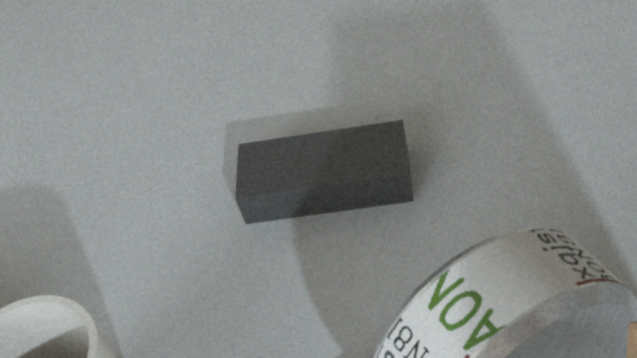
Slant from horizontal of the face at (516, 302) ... 1 degree
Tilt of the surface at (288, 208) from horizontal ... 90 degrees
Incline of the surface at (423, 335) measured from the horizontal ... 33 degrees
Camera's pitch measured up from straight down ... 43 degrees
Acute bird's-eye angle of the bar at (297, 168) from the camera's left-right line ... 1 degree
